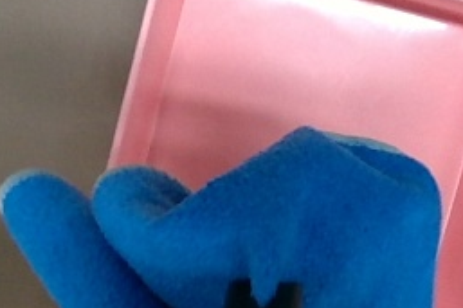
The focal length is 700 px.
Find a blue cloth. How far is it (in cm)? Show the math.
Location: (330, 213)
Edges: (25, 256), (434, 260)
Apparent span = √((434 − 25)² + (260 − 256)²) = 409 px
True span ≈ 11.2 cm
Distance = focal length × true span / apparent span = 700 × 11.2 / 409 = 19.2 cm
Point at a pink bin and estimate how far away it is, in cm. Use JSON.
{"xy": [269, 40], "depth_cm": 47.8}
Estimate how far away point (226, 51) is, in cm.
47.6
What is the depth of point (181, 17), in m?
0.471
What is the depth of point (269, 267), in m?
0.160
